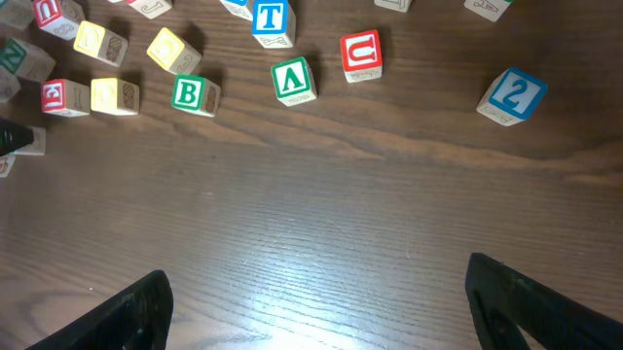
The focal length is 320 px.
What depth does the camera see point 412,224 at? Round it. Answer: Roughly 27 cm from the viewpoint.
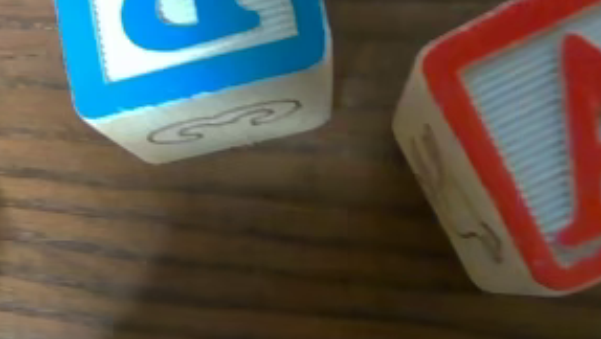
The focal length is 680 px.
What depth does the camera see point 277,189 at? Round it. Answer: Roughly 11 cm from the viewpoint.
